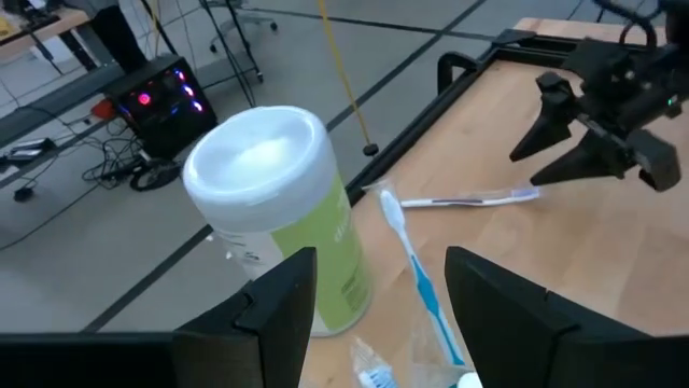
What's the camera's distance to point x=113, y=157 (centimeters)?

234.3 centimeters.

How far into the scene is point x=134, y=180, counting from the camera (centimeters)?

217.5 centimeters.

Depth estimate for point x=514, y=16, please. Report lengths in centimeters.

258.3 centimeters.

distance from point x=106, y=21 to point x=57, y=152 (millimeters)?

884 millimeters.

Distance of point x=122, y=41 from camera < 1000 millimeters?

No.

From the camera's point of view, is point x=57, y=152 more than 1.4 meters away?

Yes.

